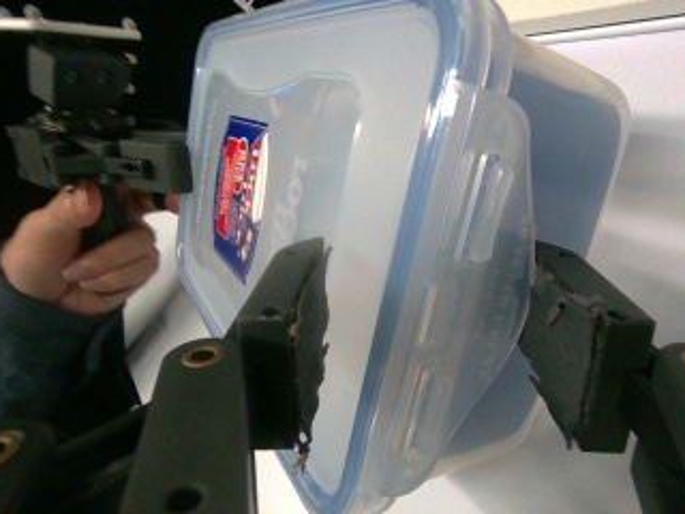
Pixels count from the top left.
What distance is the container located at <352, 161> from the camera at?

approximately 9.9 centimetres

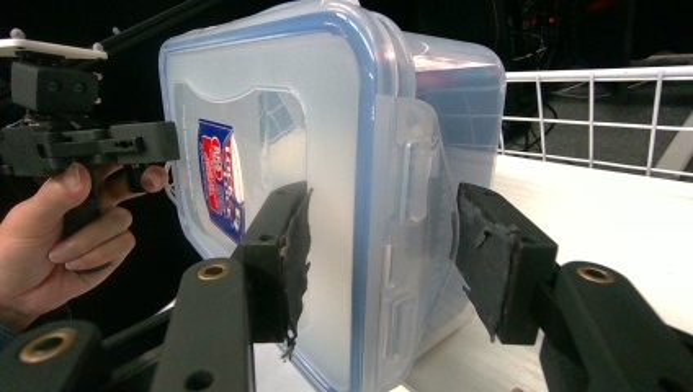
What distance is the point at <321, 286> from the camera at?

approximately 11.3 centimetres

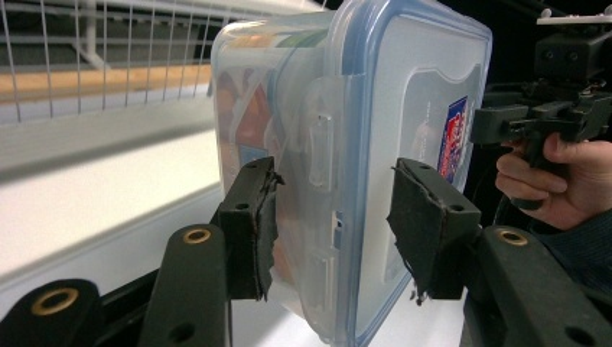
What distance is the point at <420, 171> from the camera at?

approximately 9.5 centimetres

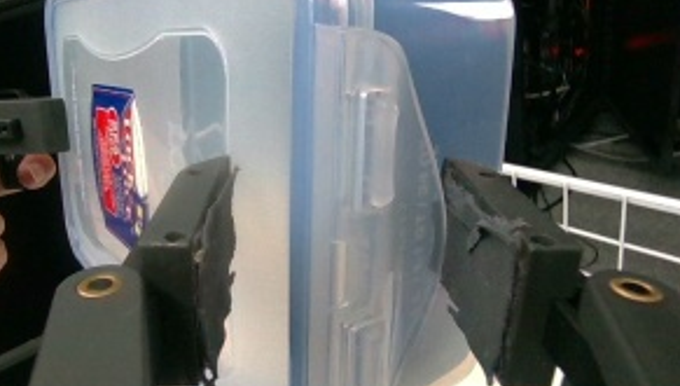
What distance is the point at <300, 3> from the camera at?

approximately 8.0 centimetres

